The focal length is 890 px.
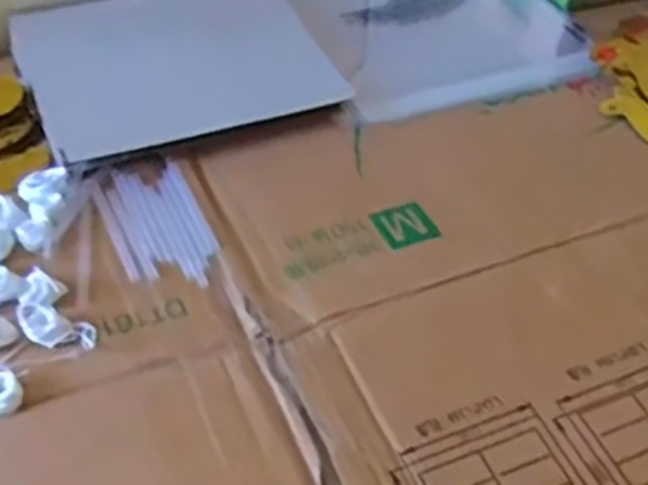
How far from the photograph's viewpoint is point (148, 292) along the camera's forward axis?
0.487m

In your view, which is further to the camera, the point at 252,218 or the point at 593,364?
the point at 252,218

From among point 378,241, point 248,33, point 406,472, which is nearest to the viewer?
point 406,472

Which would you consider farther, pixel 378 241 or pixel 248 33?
pixel 248 33

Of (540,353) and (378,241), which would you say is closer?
(540,353)

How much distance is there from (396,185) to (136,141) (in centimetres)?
17.1

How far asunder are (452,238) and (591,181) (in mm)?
113

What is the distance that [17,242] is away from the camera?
1.656 feet

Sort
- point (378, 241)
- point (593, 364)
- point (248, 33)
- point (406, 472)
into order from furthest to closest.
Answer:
1. point (248, 33)
2. point (378, 241)
3. point (593, 364)
4. point (406, 472)

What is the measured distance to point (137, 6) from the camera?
0.672m

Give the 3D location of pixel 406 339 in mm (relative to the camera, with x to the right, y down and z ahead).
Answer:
(43, 51, 467)

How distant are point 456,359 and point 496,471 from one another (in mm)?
65

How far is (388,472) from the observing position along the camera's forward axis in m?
0.417

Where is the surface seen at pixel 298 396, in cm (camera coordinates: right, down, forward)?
(-1.3, 7.7, 44.4)

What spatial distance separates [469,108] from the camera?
2.042ft

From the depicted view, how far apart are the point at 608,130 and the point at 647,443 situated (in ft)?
0.821

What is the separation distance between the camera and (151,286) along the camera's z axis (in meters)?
0.490

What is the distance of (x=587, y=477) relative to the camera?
422mm

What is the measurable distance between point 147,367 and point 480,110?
0.305 meters

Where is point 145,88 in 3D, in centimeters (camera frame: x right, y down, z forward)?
(-12.3, -10.6, 60.8)

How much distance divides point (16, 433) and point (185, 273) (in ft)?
0.420

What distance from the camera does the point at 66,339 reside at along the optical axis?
46.0 centimetres

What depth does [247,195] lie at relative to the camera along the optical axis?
547mm
